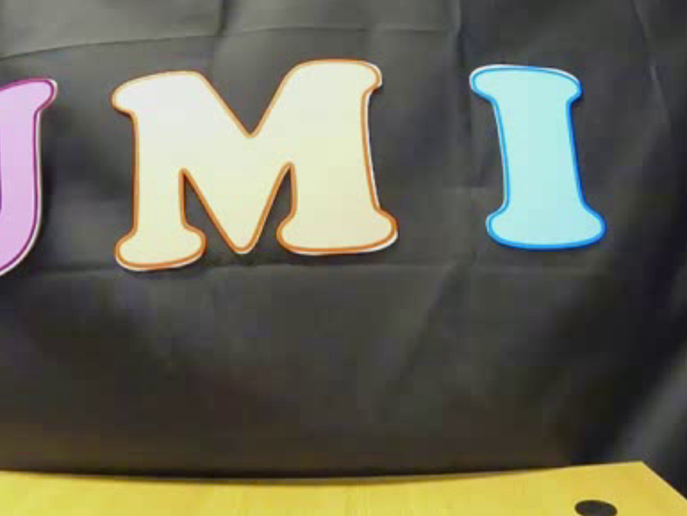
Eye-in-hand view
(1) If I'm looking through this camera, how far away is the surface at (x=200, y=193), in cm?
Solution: The surface at (x=200, y=193) is at a depth of 71.8 centimeters.
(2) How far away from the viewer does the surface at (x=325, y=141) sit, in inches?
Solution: The surface at (x=325, y=141) has a depth from the camera of 28.9 inches.
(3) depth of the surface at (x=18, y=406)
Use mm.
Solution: The camera is separated from the surface at (x=18, y=406) by 696 millimeters.
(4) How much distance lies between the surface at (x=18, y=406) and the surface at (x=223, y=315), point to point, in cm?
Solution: The distance separating the surface at (x=18, y=406) and the surface at (x=223, y=315) is roughly 34.3 centimeters.
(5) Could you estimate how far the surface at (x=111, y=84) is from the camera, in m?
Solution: From the lens, the surface at (x=111, y=84) is about 0.712 meters away.
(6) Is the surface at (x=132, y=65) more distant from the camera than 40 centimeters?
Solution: Yes
